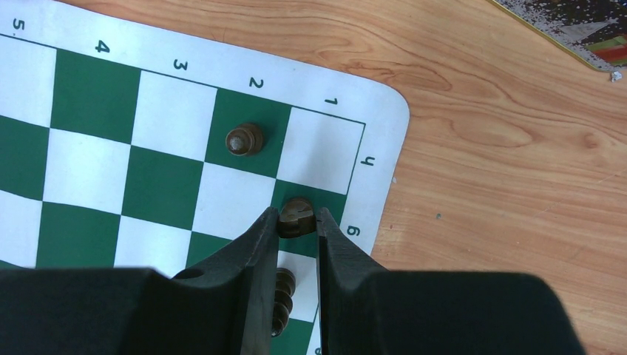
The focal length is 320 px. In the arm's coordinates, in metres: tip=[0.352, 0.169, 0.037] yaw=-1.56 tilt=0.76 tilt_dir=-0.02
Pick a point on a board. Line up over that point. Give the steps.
Board: pixel (129, 192)
Where the gripper would land: (298, 217)
Error right in the image ≈ -0.086 m
Error up in the image ≈ 0.010 m
Image right, in the arm's axes = (cos(yaw), sin(yaw)) = (cos(-1.56), sin(-1.56)) = (0.011, -1.000)
Image up, in the arm's axes = (-sin(yaw), cos(yaw)) = (1.000, 0.011)
Move = error right × image right + error up × image up = -0.086 × (0.011, -1.000) + 0.010 × (1.000, 0.011) = (0.009, 0.086) m
New position = tip + move = (0.352, 0.169) + (0.009, 0.086) = (0.361, 0.255) m
Length of the move = √(0.009² + 0.086²) = 0.086 m
Lined up to begin with (within 0.02 m)? 0.086 ≥ 0.02, so no
